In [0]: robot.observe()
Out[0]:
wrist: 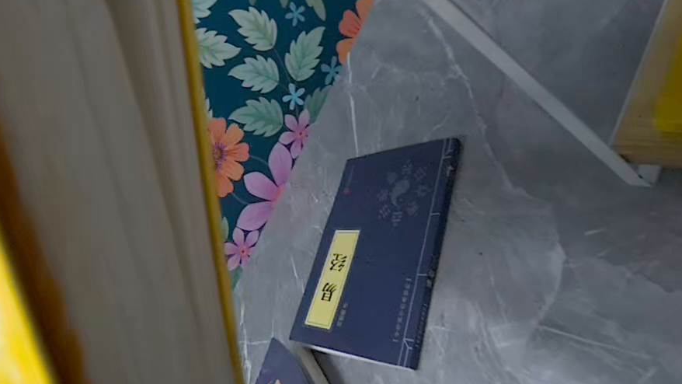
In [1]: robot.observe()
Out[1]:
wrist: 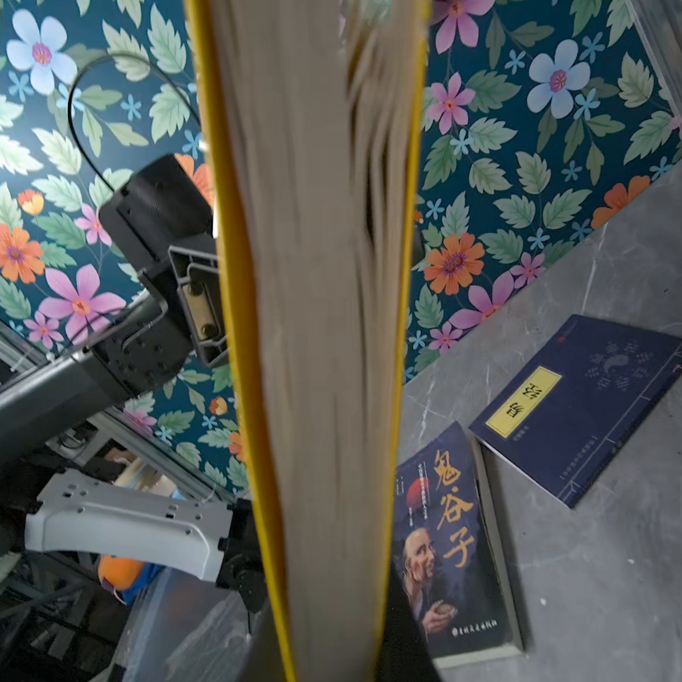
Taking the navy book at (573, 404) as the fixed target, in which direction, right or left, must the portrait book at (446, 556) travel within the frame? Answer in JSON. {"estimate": "right"}
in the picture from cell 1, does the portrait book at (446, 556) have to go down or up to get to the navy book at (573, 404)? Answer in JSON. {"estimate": "up"}
